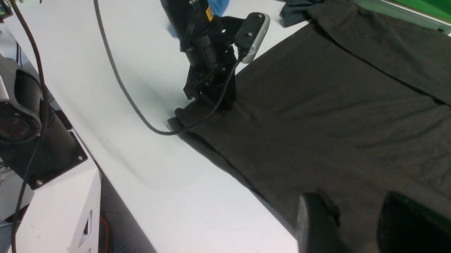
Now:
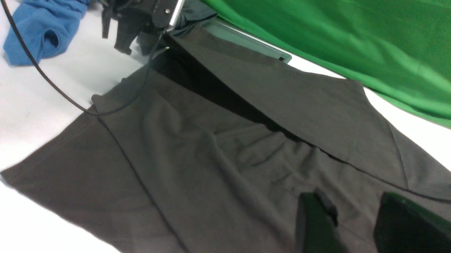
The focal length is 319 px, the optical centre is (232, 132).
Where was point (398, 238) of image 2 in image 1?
on the gripper
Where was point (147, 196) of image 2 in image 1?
[287, 155]
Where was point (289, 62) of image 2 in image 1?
[449, 34]
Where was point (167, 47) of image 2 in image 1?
[311, 20]
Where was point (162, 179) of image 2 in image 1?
[303, 141]
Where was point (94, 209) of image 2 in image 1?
[240, 159]
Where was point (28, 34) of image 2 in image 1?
hidden
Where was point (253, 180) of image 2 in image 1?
[401, 154]
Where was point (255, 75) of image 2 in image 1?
[409, 47]
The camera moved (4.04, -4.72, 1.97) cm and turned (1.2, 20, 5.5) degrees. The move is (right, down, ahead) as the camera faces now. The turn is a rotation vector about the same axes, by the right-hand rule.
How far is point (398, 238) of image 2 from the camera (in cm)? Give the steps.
In image 1: it moves with the camera, so can't triangulate
Estimated depth ~ 9.7 cm
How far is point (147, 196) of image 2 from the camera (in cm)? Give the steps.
In image 1: (287, 155)
Lens distortion: small
Without the rotation = (287, 155) rotated by (-1.2, -20, -5.5) degrees = (177, 162)
Shift in y = 162 - 196 = -34 px
Pixels from centre = 162 - 132 = 30 px
Depth = (focal length * move down - pixels from centre * move ahead) / shift = (319 * (-4.72) - 30 * 1.97) / (-34) = (-1505.68 - 59.1) / (-34) = -1564.78 / (-34) = 46.0 cm
